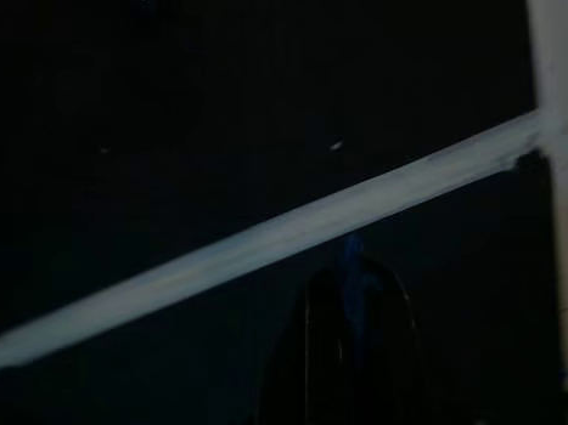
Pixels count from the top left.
Could you tell me how far apart the point at <337, 203> and the point at <246, 1> really are? (in inches)
Straight line: 10 in.
What depth does the camera see the point at <337, 203> at? (in inches)
It's about 24 in away.
Is the point at <341, 107> more distant from the camera than 50 in? Answer yes or no.
no
Checking: how far is the point at <258, 148> from the point at <391, 135>? (in inches)
They're about 6 in apart.
Which object lies further away from the lens, the point at <236, 242> or the point at <246, 1>?
The point at <236, 242> is deeper.
Guess how far the point at <258, 148> is from the lens. (in inches)
23 in or so.
